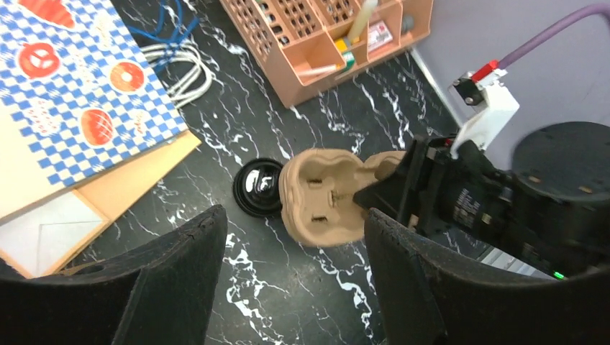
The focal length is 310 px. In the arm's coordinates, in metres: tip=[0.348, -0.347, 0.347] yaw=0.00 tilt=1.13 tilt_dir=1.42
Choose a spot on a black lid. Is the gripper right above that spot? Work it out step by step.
Black lid: pixel (257, 177)
Where the gripper would land: (227, 235)
Gap right in the picture: about 0.035 m
Gap up in the picture: about 0.082 m
Picture right, in the arm's axes = (cos(yaw), sin(yaw)) = (cos(0.00), sin(0.00)) = (1.000, 0.000)
Picture up, in the arm's axes = (-sin(yaw), cos(yaw)) = (0.000, 1.000)
Move = gap right * picture right + gap up * picture up = 0.035 * (1.000, 0.000) + 0.082 * (0.000, 1.000) = (0.035, 0.082) m
Goal = tip + move = (0.348, -0.347) + (0.035, 0.082) = (0.383, -0.265) m
Distance to move = sqrt(0.035^2 + 0.082^2) = 0.089 m
Lined up (within 0.02 m)? 0.089 >= 0.02, so no
